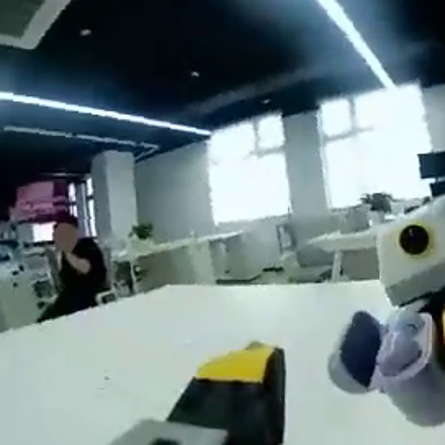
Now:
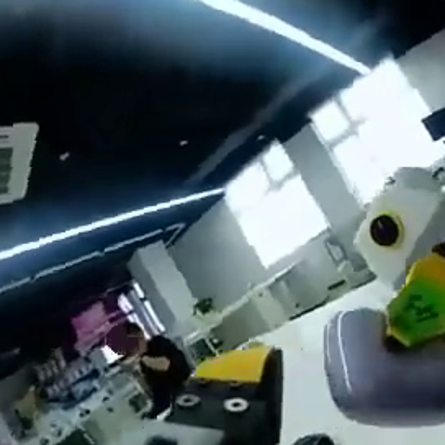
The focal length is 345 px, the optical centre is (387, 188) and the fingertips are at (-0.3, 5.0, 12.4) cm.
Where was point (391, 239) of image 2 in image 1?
[417, 250]
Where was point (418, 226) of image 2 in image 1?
out of view
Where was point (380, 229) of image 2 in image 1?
[410, 237]
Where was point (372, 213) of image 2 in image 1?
[407, 220]
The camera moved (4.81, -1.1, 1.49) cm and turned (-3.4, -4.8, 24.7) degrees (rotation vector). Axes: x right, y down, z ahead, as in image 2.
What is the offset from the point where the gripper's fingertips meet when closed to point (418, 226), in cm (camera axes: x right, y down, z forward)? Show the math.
Same point in image 1: out of view, so can't triangulate
Depth ≈ 23.8 cm
Right of the camera = (x − centre x) × depth / focal length = (418 − 387) × 23.8 / 345 = 2.1 cm
Down from the camera = (y − centre y) × depth / focal length = (226 − 188) × 23.8 / 345 = 2.6 cm
From the fingertips = (right, down, depth) − fingertips = (2.1, 2.6, 23.8) − (-0.3, 5.0, 12.4) = (2.4, -2.4, 11.4) cm
Between the fingers? no
